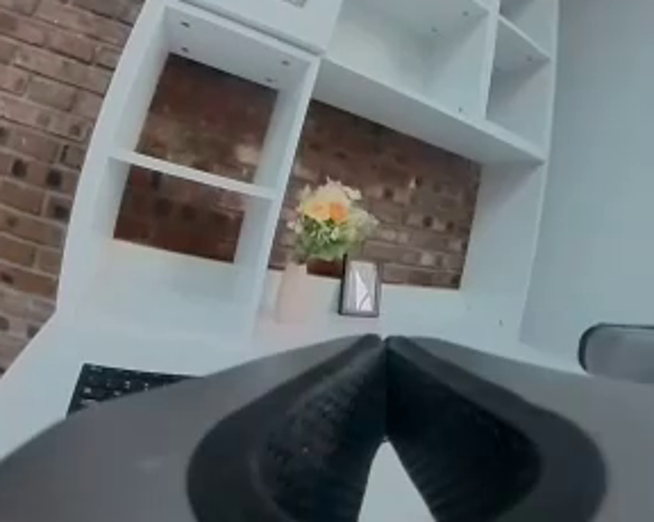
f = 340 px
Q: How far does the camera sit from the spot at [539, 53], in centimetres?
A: Approximately 72.7 cm.
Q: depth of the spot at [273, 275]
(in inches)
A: The depth is 31.6 in.
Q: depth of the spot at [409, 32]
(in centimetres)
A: About 79.3 cm from the camera.
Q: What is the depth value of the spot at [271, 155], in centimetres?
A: Close to 60.6 cm.
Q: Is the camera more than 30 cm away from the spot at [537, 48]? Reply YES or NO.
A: YES
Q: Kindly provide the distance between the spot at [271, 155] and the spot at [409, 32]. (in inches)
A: They're about 23.0 in apart.
